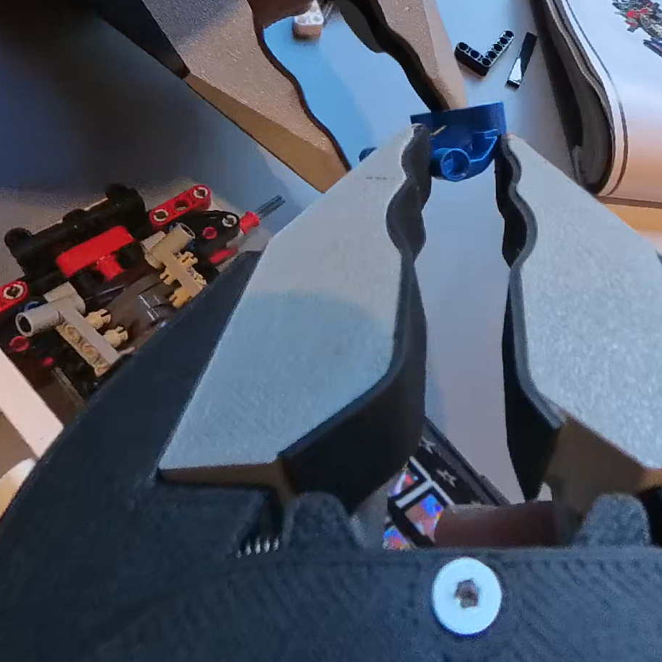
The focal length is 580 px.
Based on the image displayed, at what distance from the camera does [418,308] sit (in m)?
0.093

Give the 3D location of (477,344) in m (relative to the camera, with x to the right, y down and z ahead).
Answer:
(0.065, 0.006, 0.255)

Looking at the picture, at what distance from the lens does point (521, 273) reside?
3.43 inches

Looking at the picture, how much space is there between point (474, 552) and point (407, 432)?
2.6 centimetres

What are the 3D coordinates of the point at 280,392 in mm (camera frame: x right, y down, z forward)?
(-5, 7, 79)

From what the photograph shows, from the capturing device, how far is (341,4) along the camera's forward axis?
19.4cm

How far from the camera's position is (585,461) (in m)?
0.067

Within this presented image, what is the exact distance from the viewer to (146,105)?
0.887 ft

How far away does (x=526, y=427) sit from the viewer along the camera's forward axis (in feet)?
0.247

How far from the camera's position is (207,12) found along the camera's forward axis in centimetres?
15.7

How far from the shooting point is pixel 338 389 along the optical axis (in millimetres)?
77

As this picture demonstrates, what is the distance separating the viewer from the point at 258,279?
0.311ft

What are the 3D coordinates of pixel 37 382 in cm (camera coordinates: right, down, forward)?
(-9.4, 1.3, 23.3)

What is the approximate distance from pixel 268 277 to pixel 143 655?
5.0 centimetres
